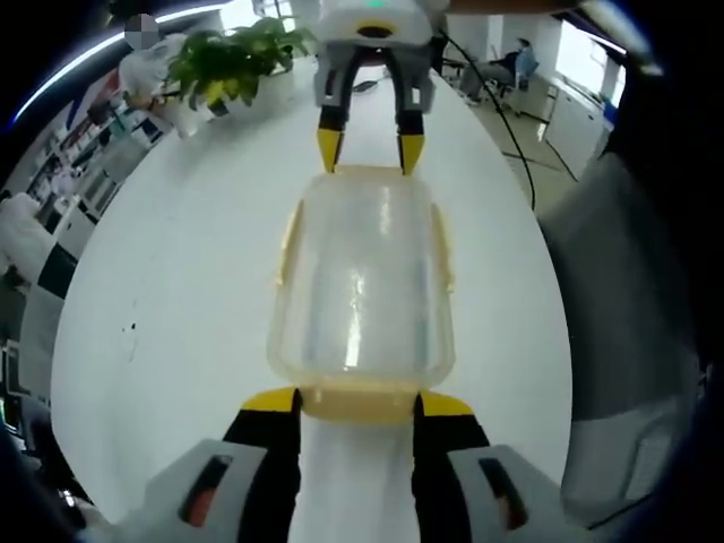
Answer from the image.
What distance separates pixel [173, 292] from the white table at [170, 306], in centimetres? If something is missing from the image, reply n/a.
2.0 cm.
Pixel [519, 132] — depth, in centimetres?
183.1 cm.
